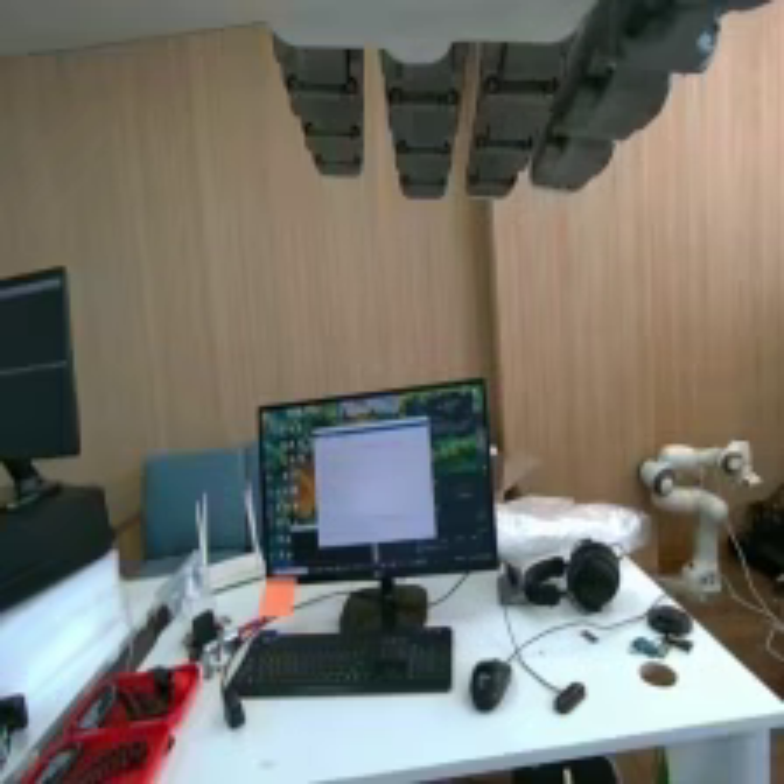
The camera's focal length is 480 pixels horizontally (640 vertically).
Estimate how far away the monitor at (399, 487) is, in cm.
113.1
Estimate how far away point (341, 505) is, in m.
1.121
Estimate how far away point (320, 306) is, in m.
2.837
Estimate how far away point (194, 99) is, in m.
2.777
